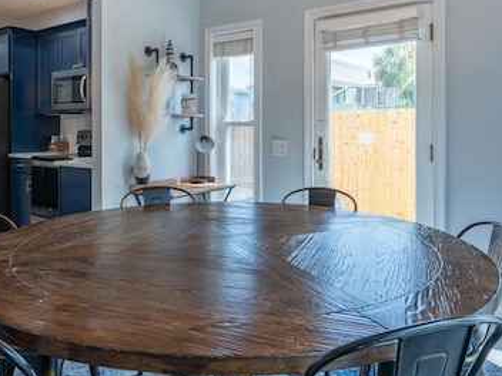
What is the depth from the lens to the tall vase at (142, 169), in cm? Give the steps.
Edge pixels: (142, 151), (142, 184)
True span across the line of sight ~ 26.3 cm
Apparent span = 184 - 151 = 33 px
Focal length ~ 470 px
Distance = focal length * true span / apparent span = 470 * 26.3 / 33 = 374.6 cm
